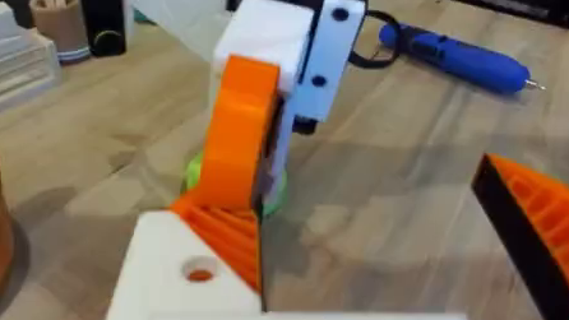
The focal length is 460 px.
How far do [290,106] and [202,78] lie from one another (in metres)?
0.366

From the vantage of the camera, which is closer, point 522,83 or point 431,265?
point 431,265

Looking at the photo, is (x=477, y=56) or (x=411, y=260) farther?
(x=477, y=56)

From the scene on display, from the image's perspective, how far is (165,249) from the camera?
0.383 ft

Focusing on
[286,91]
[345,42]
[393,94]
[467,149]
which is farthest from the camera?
[393,94]

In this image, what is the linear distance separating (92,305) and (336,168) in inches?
9.88

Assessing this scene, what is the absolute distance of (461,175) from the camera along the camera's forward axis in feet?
1.556

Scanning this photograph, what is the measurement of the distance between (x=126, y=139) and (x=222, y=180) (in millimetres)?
334

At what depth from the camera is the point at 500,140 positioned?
0.531 meters

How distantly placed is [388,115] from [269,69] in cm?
40.3

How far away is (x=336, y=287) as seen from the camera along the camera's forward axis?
0.349 m

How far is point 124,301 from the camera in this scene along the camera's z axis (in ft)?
0.331

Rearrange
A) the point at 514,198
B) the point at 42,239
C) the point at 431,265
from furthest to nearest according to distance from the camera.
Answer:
the point at 431,265
the point at 42,239
the point at 514,198

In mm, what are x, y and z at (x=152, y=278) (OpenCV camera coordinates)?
(-31, 28, 107)

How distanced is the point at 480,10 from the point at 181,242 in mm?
899

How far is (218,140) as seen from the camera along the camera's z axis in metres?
0.156

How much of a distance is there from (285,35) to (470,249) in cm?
28.8

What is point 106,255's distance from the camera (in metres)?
0.344

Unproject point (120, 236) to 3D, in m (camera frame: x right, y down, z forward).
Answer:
(-0.129, 0.060, 0.360)

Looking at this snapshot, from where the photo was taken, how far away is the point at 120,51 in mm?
337

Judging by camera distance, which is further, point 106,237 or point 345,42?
point 106,237

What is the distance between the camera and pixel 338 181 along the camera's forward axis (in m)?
0.445

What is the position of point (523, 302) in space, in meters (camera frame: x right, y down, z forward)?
(0.178, 0.106, 0.359)
